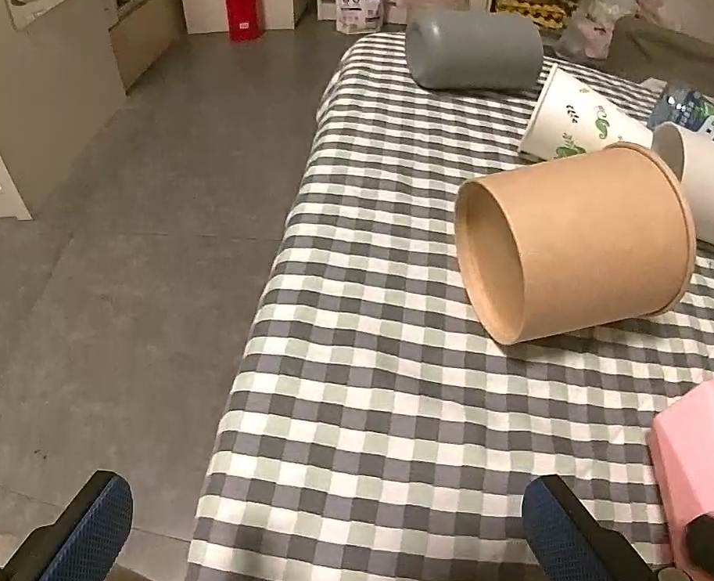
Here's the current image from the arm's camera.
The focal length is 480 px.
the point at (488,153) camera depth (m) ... 0.32
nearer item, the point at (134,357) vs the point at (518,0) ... point at (134,357)
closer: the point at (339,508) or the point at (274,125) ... point at (339,508)
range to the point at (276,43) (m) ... 1.66
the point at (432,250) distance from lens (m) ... 0.25
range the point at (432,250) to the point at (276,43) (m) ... 1.72
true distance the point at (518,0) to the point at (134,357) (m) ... 1.97
